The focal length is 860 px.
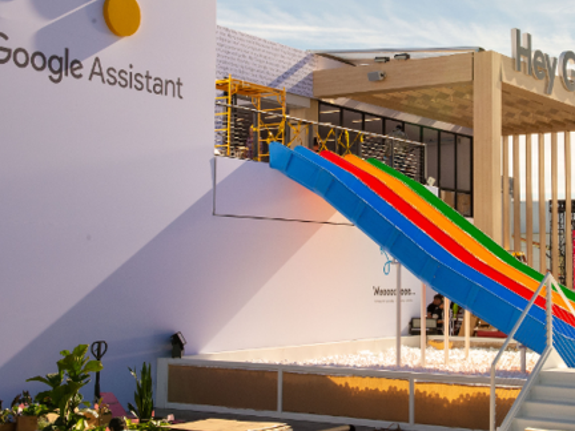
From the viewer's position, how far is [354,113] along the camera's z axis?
26.4 m

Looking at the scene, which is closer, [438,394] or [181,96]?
[438,394]

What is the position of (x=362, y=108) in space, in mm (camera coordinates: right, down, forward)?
(2347, -3349, 26540)

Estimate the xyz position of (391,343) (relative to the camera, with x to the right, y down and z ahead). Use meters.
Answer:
(2.26, 2.77, 18.55)

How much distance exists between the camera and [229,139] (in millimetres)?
16986

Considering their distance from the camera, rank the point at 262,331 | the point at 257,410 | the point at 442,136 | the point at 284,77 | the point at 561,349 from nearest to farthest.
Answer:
1. the point at 561,349
2. the point at 257,410
3. the point at 262,331
4. the point at 284,77
5. the point at 442,136

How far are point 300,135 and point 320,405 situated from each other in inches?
314

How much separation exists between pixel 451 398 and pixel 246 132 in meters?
9.48

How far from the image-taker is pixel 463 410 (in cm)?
1140

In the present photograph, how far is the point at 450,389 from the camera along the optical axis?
11.5 m

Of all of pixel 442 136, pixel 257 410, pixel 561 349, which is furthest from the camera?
pixel 442 136

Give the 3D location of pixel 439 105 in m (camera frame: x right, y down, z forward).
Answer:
(4.59, -3.31, 25.43)

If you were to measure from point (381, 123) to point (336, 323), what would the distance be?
11120mm

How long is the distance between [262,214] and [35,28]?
17.8 ft

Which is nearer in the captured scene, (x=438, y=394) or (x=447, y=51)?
(x=438, y=394)

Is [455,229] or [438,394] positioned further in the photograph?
[455,229]

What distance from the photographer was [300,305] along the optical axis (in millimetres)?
16979

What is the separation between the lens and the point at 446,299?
46.2 ft

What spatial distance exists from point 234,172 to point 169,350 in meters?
3.41

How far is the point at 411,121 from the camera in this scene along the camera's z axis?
1125 inches

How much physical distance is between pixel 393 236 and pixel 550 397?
3899 millimetres

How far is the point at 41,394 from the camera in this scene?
10.6m

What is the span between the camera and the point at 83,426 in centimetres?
1018
